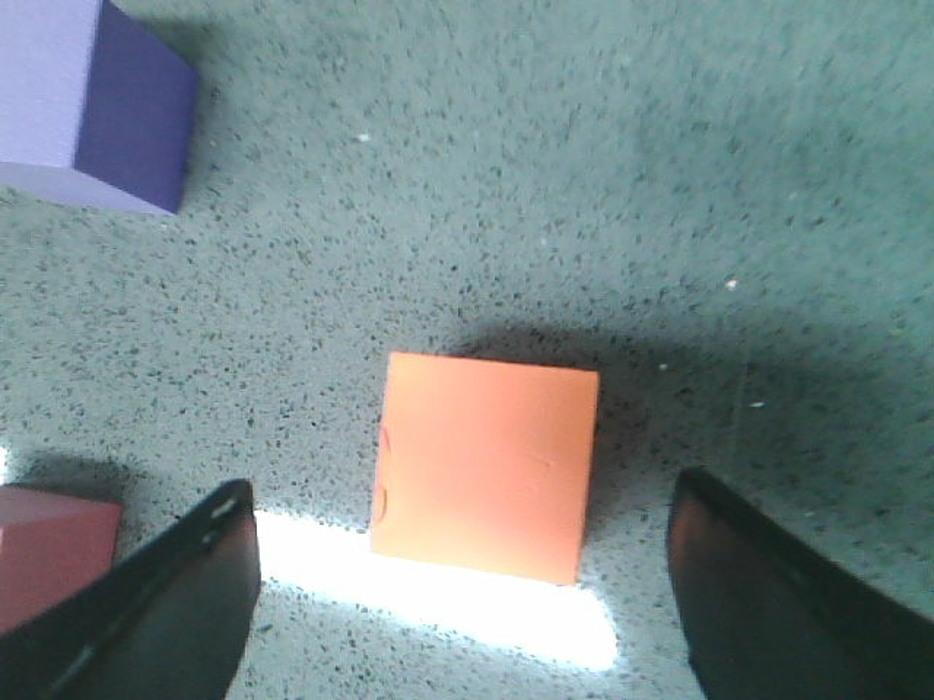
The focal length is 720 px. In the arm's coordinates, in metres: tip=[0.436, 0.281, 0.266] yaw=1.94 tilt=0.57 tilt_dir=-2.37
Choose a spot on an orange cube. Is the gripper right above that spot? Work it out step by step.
Orange cube: pixel (485, 441)
Where the gripper would land: (555, 495)
Error right in the picture ≈ -0.019 m
Error up in the picture ≈ 0.016 m
Picture right, in the arm's axes = (cos(yaw), sin(yaw)) = (cos(1.94), sin(1.94)) = (-0.361, 0.933)
Picture up, in the arm's axes = (-sin(yaw), cos(yaw)) = (-0.933, -0.361)
Move = error right * picture right + error up * picture up = -0.019 * (-0.361, 0.933) + 0.016 * (-0.933, -0.361) = (-0.008, -0.024) m
Goal = tip + move = (0.436, 0.281) + (-0.008, -0.024) = (0.428, 0.257) m
Distance to move = sqrt((-0.008)^2 + (-0.024)^2) = 0.025 m
Lined up (within 0.02 m)? 0.025 >= 0.02, so no
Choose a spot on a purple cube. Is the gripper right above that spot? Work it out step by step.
Purple cube: pixel (95, 94)
Where the gripper would land: (555, 495)
Error right in the picture ≈ -0.146 m
Error up in the picture ≈ 0.134 m
Picture right, in the arm's axes = (cos(yaw), sin(yaw)) = (cos(1.94), sin(1.94)) = (-0.361, 0.933)
Picture up, in the arm's axes = (-sin(yaw), cos(yaw)) = (-0.933, -0.361)
Move = error right * picture right + error up * picture up = -0.146 * (-0.361, 0.933) + 0.134 * (-0.933, -0.361) = (-0.072, -0.185) m
Goal = tip + move = (0.436, 0.281) + (-0.072, -0.185) = (0.364, 0.096) m
Distance to move = sqrt((-0.072)^2 + (-0.185)^2) = 0.199 m
Lined up (within 0.02 m)? 0.199 >= 0.02, so no
